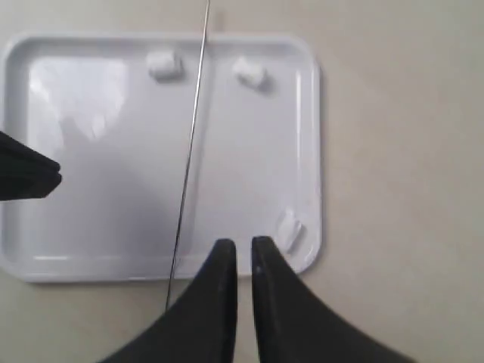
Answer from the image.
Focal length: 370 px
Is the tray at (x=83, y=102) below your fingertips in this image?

no

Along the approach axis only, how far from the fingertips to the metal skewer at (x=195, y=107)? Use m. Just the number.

0.223

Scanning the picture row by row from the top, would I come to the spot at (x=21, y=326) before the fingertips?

no

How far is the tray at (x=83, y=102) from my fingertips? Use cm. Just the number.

25.9

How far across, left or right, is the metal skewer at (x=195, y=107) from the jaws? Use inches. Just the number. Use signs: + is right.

-1.5

